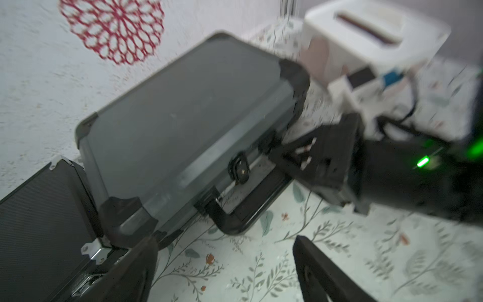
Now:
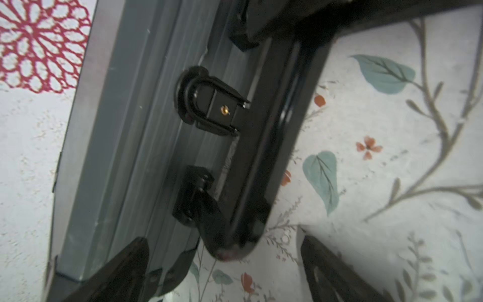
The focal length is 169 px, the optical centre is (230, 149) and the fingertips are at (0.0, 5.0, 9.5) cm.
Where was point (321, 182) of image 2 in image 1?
[264, 222]
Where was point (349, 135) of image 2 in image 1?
[281, 209]
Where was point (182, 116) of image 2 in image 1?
[229, 169]
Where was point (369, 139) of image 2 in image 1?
[286, 214]
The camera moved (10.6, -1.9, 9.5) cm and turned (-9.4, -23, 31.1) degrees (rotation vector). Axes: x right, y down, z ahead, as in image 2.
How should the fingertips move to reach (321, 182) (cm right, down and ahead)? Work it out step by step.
In image 1: (264, 222)
Lens distortion: small, but non-square pixels can throw off triangulation
Depth ~ 9.2 cm
Right of the camera = (x - centre x) * depth / focal length = (321 - 230) * 9.2 / 169 = 5.0 cm
Down from the camera = (y - centre y) * depth / focal length = (182 - 149) * 9.2 / 169 = 1.8 cm
From the fingertips = (right, down, depth) - fingertips = (5.0, 1.8, 9.2) - (0.0, 5.0, 9.5) = (5.0, -3.2, -0.3) cm
Would closing now pinch that exact spot? no
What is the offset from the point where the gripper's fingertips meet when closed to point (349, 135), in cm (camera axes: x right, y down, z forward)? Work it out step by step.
In image 1: (281, 209)
Lens distortion: small, but non-square pixels can throw off triangulation
Depth ~ 8.6 cm
Right of the camera = (x - centre x) * depth / focal length = (349 - 230) * 8.6 / 169 = 6.1 cm
Down from the camera = (y - centre y) * depth / focal length = (135 - 149) * 8.6 / 169 = -0.7 cm
From the fingertips = (right, down, depth) - fingertips = (6.1, -0.7, 8.6) - (0.0, 5.0, 9.5) = (6.1, -5.7, -0.9) cm
Would closing now pinch that exact spot? no
